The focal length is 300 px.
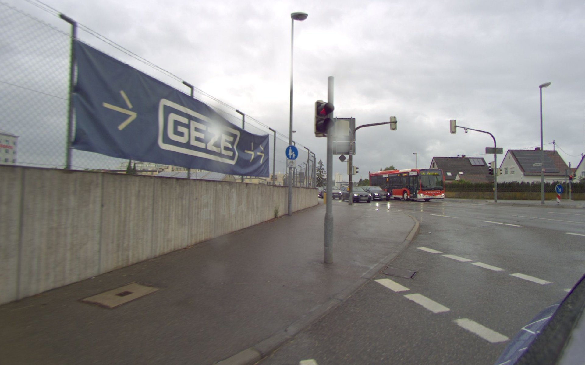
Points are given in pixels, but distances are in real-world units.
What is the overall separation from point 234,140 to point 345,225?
417 cm

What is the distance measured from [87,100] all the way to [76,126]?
430mm

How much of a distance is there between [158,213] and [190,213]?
943 millimetres

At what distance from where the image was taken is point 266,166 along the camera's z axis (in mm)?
10390

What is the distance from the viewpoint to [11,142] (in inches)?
130

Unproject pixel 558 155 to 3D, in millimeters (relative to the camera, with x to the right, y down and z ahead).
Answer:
(51364, -4371, 57584)

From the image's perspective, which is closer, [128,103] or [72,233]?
[72,233]

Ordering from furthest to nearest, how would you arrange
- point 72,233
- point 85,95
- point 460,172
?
point 460,172, point 85,95, point 72,233

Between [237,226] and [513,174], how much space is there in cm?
6712

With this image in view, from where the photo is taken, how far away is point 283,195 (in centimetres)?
1174

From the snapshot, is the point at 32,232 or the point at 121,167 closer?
the point at 32,232

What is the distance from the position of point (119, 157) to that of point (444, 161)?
85.6m

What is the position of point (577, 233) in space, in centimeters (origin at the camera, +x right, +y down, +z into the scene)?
(823, 149, 862)

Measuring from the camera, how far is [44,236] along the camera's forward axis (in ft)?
11.9

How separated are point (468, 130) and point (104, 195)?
25.9 metres

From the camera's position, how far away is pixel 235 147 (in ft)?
27.5

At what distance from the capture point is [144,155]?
528 cm

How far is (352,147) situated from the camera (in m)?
22.0

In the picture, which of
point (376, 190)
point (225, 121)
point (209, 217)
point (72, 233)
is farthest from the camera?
point (376, 190)

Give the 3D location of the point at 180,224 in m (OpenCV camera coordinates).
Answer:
(-2.14, 0.87, 6.00)

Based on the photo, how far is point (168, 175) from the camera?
5.65 meters

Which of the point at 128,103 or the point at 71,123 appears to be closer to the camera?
the point at 71,123

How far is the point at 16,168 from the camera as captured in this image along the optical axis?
132 inches
